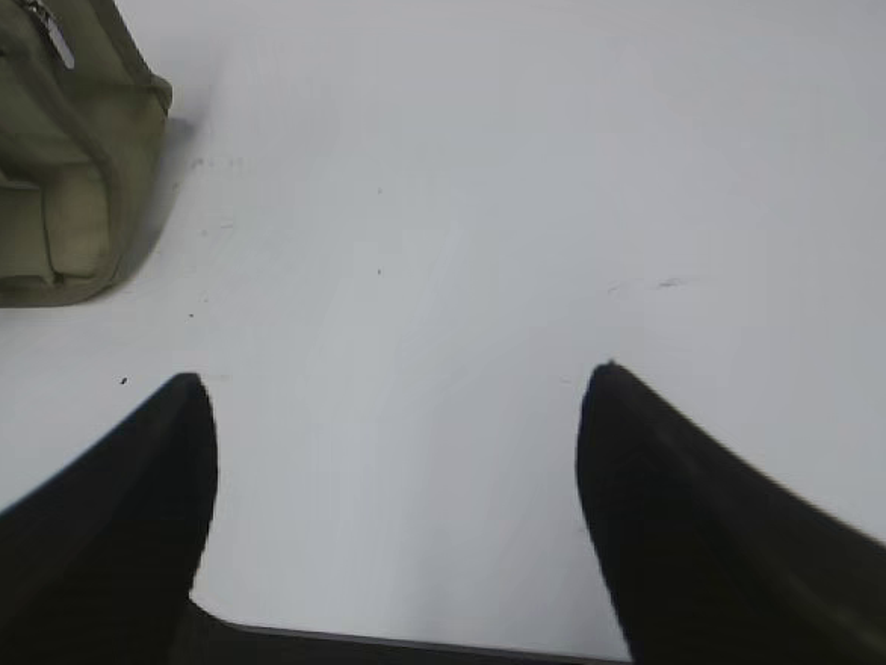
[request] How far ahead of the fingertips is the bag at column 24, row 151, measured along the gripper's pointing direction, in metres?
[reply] 0.268 m.
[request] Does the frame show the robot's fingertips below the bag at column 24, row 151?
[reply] Yes.
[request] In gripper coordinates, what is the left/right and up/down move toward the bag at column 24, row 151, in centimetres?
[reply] Left by 18.0 cm, down by 2.5 cm.
